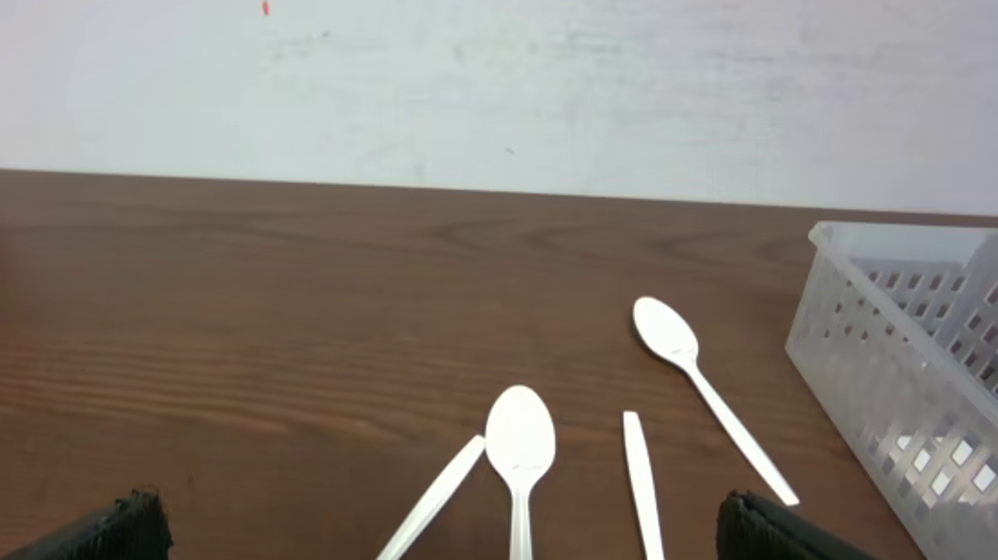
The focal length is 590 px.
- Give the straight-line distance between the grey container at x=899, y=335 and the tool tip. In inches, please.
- Something like 11 inches.
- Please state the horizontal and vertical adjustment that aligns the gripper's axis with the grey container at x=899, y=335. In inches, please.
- The gripper should go 9 inches right and 2 inches down.
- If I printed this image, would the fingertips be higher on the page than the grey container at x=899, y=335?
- No.
